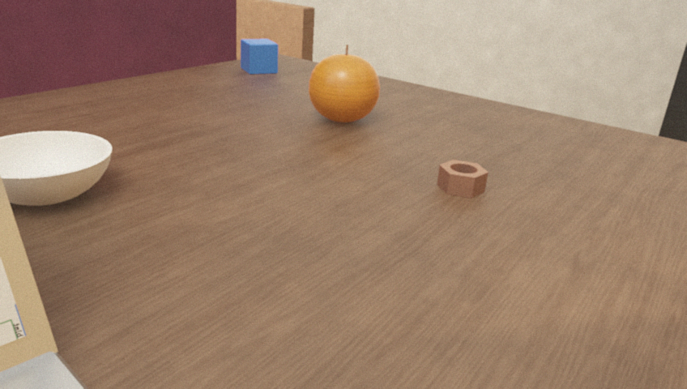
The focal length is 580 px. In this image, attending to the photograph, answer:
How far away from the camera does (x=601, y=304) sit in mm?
313

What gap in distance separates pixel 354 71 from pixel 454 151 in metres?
0.122

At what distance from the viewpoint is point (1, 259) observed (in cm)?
22.4

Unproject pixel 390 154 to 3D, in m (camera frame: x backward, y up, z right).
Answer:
(-0.509, 0.035, 0.041)

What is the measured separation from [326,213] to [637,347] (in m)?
0.200

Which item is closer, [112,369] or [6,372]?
[6,372]

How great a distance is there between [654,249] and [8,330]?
0.367 metres

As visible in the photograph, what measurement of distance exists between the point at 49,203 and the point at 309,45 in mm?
1511

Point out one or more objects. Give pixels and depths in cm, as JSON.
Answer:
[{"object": "nut", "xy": [461, 181], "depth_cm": 42.9}, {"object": "block", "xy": [258, 56], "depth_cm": 74.9}, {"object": "bowl", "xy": [50, 160], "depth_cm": 41.4}]

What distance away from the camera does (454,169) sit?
0.452m

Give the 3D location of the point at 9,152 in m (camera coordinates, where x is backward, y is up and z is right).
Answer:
(-0.401, 0.029, -0.232)

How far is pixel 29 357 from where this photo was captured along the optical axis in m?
0.227

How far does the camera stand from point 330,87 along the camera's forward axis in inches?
21.63

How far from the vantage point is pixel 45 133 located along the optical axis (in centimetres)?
41.4

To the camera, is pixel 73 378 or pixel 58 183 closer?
pixel 73 378

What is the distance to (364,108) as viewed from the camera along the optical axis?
0.562 meters

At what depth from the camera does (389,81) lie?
30.45 inches
